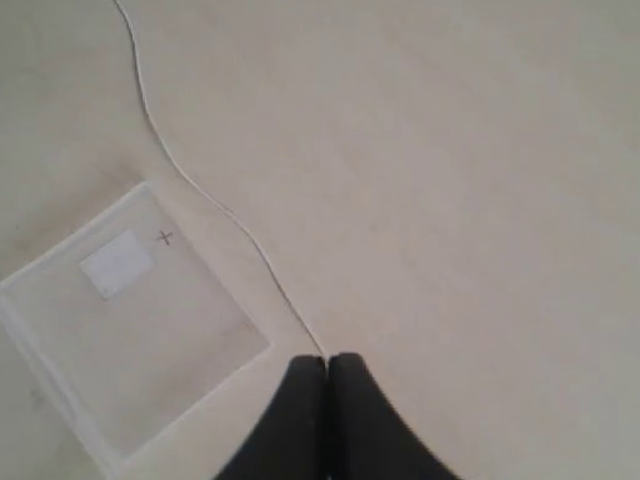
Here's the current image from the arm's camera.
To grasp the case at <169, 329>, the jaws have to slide left.
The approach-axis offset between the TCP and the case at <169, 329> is 17.9 cm.
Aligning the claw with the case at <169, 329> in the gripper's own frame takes 7.5 cm left and 8.5 cm down.
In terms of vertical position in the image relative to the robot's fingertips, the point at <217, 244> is further up.
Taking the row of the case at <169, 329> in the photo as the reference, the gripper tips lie below it.
